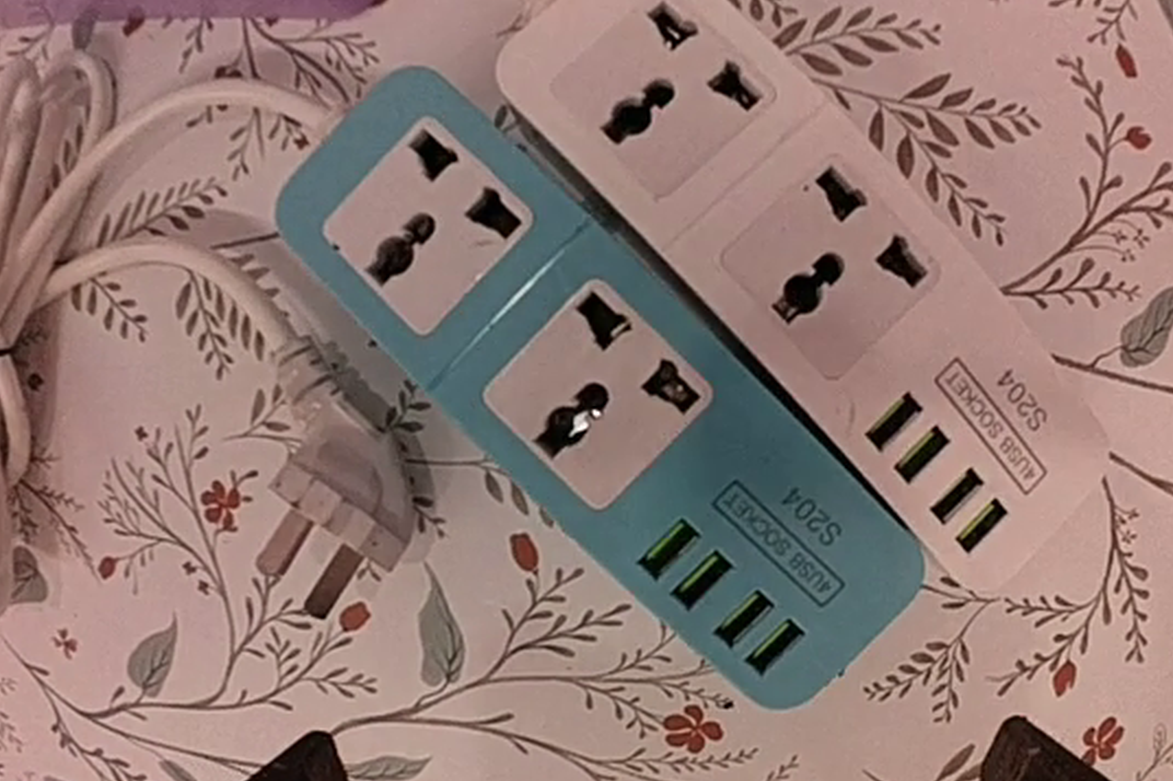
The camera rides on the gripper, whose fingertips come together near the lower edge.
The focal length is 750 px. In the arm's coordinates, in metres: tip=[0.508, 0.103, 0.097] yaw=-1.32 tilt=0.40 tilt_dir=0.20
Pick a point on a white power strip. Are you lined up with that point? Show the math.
White power strip: pixel (692, 125)
Going straight down, the gripper lands at: (657, 642)
Error right in the picture ≈ 0.009 m
Error up in the picture ≈ 0.105 m
Picture right, in the arm's axes = (cos(yaw), sin(yaw)) = (cos(-1.32), sin(-1.32)) = (0.248, -0.969)
Picture up, in the arm's axes = (-sin(yaw), cos(yaw)) = (0.969, 0.248)
Move = error right × picture right + error up × picture up = 0.009 × (0.248, -0.969) + 0.105 × (0.969, 0.248) = (0.104, 0.017) m
Target = tip + move = (0.508, 0.103) + (0.104, 0.017) = (0.612, 0.120) m
Distance to move = √(0.104² + 0.017²) = 0.105 m
Lined up (within 0.02 m)? 0.105 ≥ 0.02, so no
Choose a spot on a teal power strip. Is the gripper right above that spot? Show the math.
Teal power strip: pixel (747, 539)
Going straight down, the gripper lands at: (657, 642)
Error right in the picture ≈ 0.019 m
Error up in the picture ≈ 0.022 m
Picture right, in the arm's axes = (cos(yaw), sin(yaw)) = (cos(-1.32), sin(-1.32)) = (0.248, -0.969)
Picture up, in the arm's axes = (-sin(yaw), cos(yaw)) = (0.969, 0.248)
Move = error right × picture right + error up × picture up = 0.019 × (0.248, -0.969) + 0.022 × (0.969, 0.248) = (0.026, -0.013) m
Target = tip + move = (0.508, 0.103) + (0.026, -0.013) = (0.534, 0.090) m
Distance to move = √(0.026² + (-0.013)²) = 0.029 m
Lined up (within 0.02 m)? 0.029 ≥ 0.02, so no
